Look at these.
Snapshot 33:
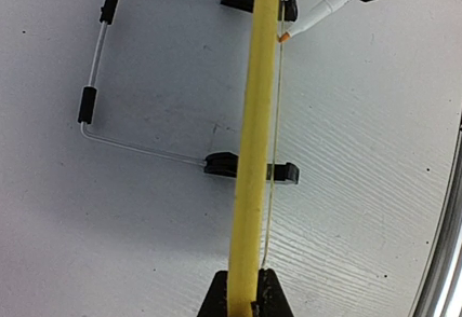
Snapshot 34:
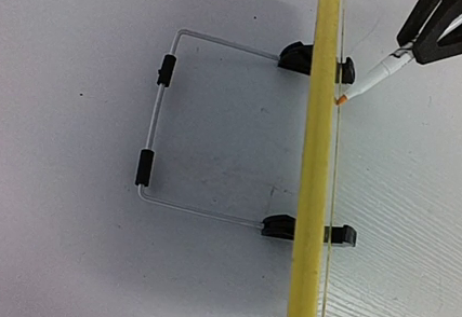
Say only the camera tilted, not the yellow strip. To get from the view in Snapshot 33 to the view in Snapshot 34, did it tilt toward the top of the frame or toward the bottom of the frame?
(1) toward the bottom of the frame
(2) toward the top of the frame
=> 2
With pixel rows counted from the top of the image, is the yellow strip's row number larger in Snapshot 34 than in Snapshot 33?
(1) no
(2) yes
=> 2
